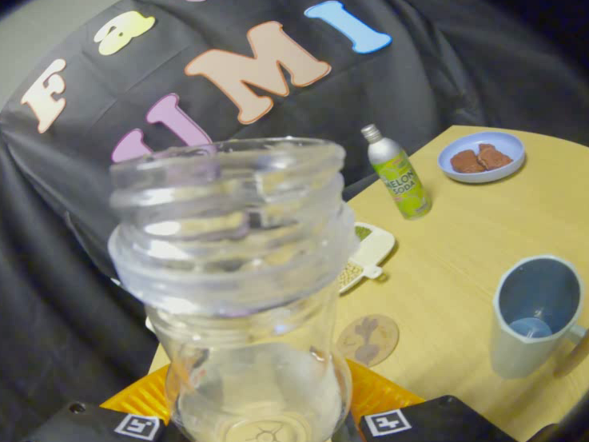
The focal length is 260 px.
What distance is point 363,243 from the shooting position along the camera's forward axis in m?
0.46

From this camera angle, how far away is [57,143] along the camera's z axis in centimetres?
62.5

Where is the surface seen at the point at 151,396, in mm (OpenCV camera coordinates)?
(-56, 79, 70)

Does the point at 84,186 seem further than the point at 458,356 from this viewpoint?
Yes

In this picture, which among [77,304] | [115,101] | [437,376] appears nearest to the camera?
[437,376]

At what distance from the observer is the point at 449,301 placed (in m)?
0.26

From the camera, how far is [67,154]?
0.65 metres

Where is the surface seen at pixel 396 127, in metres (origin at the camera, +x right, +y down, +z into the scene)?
(0.335, -0.354, 0.757)

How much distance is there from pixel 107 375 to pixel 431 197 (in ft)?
3.26

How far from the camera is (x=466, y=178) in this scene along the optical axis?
0.41 m

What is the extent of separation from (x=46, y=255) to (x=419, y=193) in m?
1.02

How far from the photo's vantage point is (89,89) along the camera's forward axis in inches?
23.35

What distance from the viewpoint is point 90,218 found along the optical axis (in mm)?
725

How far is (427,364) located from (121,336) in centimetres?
83.1

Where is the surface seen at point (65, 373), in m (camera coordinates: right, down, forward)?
(-0.618, 0.455, 0.373)

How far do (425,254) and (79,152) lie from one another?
1.04 m

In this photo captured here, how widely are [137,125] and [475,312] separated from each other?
0.94 m

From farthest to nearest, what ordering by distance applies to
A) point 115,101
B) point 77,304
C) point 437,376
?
1. point 115,101
2. point 77,304
3. point 437,376

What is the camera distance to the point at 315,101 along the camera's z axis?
2.359 ft

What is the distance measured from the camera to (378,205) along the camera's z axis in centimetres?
58.6

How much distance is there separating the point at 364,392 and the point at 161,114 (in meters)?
0.87

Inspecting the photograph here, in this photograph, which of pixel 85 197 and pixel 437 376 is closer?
pixel 437 376
